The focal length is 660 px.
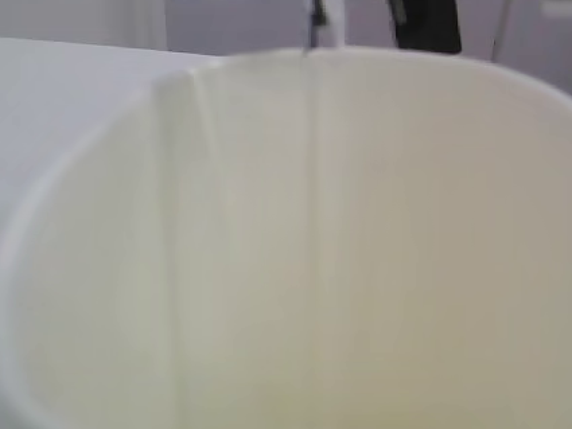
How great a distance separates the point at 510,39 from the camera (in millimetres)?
1642

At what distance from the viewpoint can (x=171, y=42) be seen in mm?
1542

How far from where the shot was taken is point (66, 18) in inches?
40.06

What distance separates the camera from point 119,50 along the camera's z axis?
1.527 feet

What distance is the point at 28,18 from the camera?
93.0 cm

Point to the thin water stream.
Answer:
[326, 19]

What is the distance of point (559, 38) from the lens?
5.347 feet

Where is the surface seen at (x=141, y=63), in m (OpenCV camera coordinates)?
(-0.095, -0.100, 0.445)

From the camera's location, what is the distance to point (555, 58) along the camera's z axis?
5.443ft

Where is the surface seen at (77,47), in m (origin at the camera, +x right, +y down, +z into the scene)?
(-0.142, -0.114, 0.463)

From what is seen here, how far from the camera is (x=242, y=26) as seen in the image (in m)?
1.556
